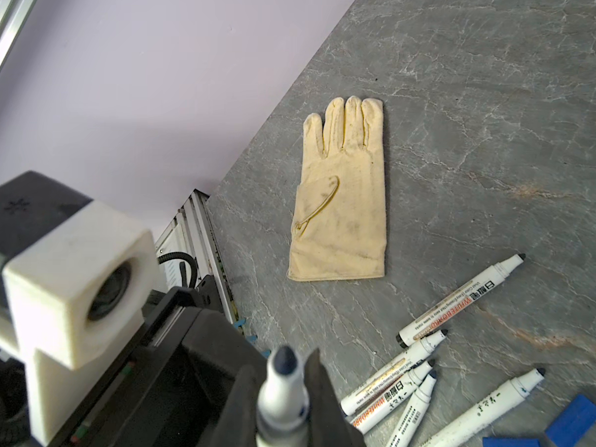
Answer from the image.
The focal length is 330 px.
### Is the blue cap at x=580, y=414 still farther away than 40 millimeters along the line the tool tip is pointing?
yep

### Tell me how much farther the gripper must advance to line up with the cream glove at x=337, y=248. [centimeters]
Estimated 26.1 centimeters.

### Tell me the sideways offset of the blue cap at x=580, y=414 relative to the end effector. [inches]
Around 7.5 inches right.

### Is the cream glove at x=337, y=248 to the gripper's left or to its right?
Right.

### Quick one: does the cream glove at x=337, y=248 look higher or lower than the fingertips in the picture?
The cream glove at x=337, y=248 is higher in the picture.

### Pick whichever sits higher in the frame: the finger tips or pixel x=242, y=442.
In the frame, the finger tips appear higher than pixel x=242, y=442.

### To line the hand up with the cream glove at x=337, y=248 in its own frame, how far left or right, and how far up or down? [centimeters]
It's 7.3 centimeters right and 14.1 centimeters down.

